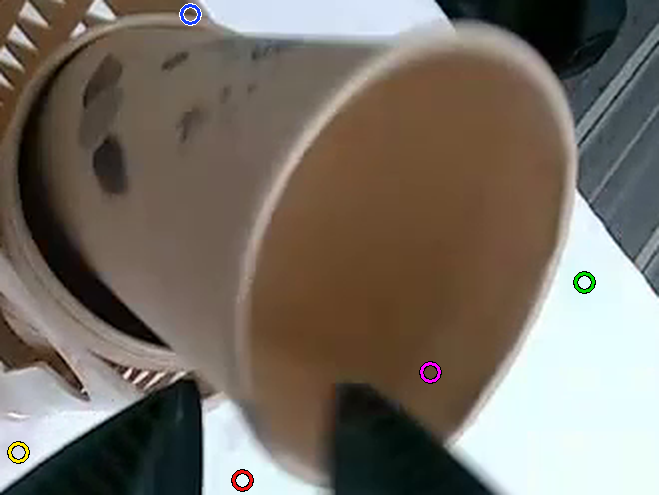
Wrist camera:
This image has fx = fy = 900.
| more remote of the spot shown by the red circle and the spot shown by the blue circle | The spot shown by the red circle |
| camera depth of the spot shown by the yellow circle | 0.317 m |
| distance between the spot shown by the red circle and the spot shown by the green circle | 0.223 m |
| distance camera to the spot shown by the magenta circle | 0.186 m |
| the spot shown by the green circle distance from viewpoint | 0.486 m |
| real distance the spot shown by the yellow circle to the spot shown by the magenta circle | 0.194 m |
